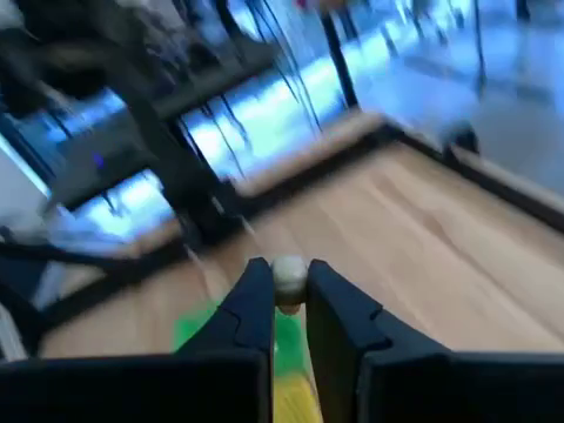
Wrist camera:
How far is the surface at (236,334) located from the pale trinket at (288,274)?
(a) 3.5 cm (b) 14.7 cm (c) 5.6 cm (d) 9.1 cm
a
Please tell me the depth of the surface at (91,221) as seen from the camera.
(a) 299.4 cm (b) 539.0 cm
a
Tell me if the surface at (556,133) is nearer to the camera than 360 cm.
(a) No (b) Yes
b
